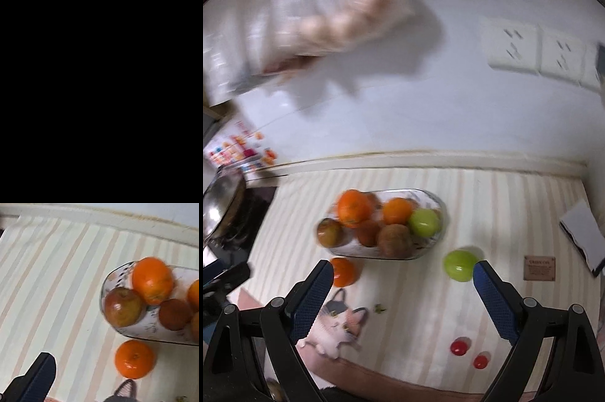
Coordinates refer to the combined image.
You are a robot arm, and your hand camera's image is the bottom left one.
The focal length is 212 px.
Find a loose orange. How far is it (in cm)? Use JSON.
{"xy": [134, 359], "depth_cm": 30.6}
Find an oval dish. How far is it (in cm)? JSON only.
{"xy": [107, 282], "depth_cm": 39.3}
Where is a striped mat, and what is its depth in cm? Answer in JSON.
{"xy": [23, 285], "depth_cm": 41.6}
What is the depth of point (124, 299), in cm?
32.4
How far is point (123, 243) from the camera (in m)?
0.477
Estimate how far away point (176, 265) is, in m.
0.453
